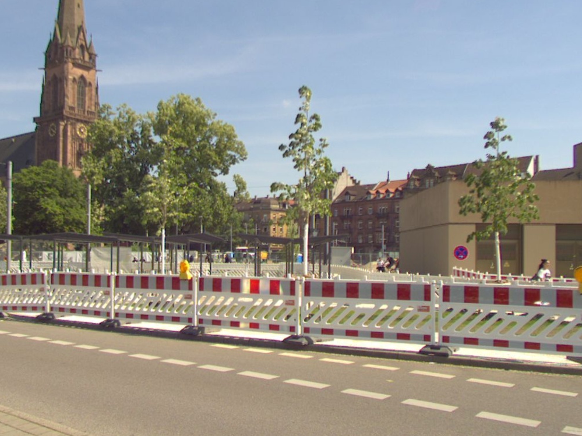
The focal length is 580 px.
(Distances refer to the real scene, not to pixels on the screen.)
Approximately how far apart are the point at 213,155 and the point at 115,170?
12486mm

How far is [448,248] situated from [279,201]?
36.0 feet

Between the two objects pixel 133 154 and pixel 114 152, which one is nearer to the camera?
pixel 114 152

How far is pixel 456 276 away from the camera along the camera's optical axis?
23830mm

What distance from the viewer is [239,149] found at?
68975 millimetres

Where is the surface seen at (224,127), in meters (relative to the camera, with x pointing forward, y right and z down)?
(66.83, -7.82, -10.08)

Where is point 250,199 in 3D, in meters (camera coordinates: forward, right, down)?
(70.94, -5.15, -2.13)

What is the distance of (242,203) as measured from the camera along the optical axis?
7135 centimetres

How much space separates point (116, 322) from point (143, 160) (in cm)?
5604

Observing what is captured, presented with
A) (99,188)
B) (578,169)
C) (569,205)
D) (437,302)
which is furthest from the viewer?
(99,188)

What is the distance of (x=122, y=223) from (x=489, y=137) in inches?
2301

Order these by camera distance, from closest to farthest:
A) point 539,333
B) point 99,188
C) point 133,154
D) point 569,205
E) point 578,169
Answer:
point 539,333
point 569,205
point 578,169
point 99,188
point 133,154

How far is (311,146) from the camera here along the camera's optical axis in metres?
15.7

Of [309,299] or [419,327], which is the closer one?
[309,299]

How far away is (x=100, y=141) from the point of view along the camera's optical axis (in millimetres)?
69028

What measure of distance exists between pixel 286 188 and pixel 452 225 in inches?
461

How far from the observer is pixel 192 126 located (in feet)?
223

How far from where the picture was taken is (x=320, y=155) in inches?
592

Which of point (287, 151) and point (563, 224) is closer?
point (287, 151)

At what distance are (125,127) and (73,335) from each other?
208 feet

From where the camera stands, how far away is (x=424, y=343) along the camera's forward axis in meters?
9.26

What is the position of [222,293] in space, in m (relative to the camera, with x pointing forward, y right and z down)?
(10.52, -1.28, 1.34)

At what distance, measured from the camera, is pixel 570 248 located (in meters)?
24.9
